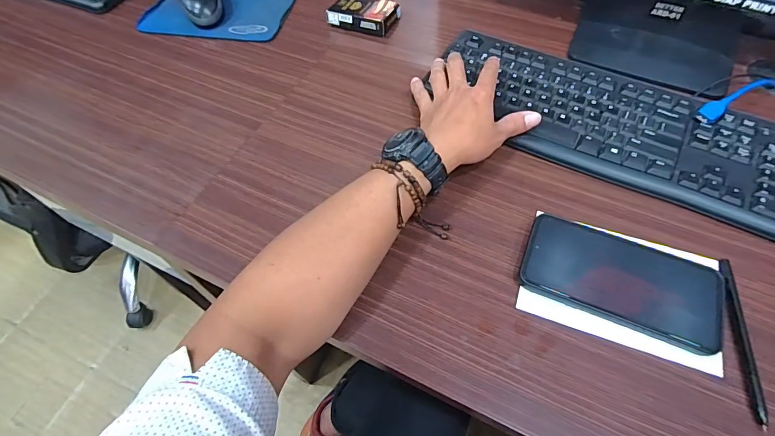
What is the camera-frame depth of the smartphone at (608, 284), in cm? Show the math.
Edges: (524, 250), (722, 317)
Real size across the view ~ 18.6 cm
Apparent size = sqrt((722 - 524)**2 + (317 - 250)**2) = 209 px
Focal length ~ 400 px
Depth = focal length * real size / apparent size = 400 * 18.6 / 209 = 35.6 cm
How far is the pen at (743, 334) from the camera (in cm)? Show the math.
Edges: (721, 259), (764, 430)
Real size across the view ~ 14.4 cm
Apparent size = sqrt((764 - 721)**2 + (430 - 259)**2) = 176 px
Depth = focal length * real size / apparent size = 400 * 14.4 / 176 = 32.7 cm
